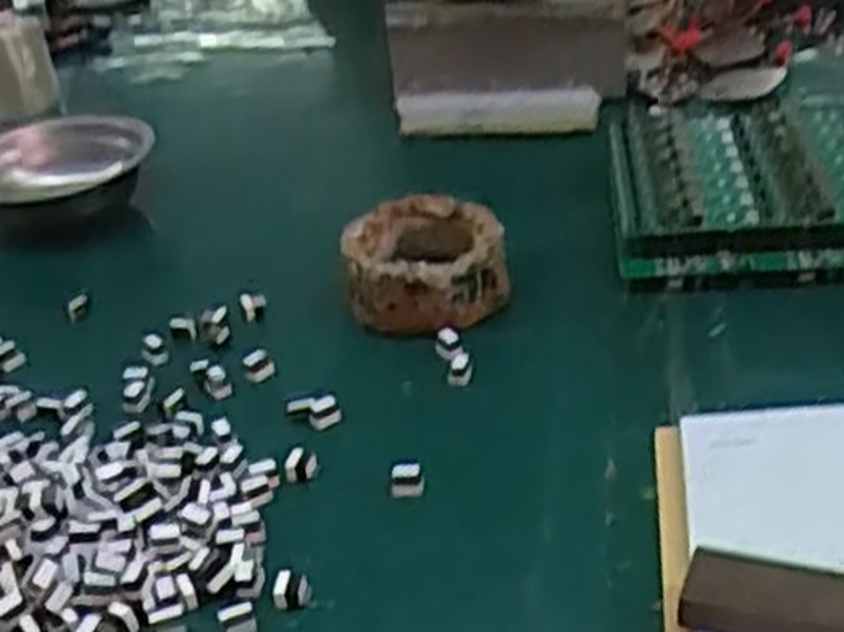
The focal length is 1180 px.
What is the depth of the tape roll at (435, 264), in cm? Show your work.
Edges: (342, 264), (508, 265)
Real size ≈ 8.9 cm
Size in pixels = √((508 - 342)² + (265 - 264)²) = 166 px
Depth = focal length × real size / size in pixels = 1180 × 8.9 / 166 = 63.3 cm
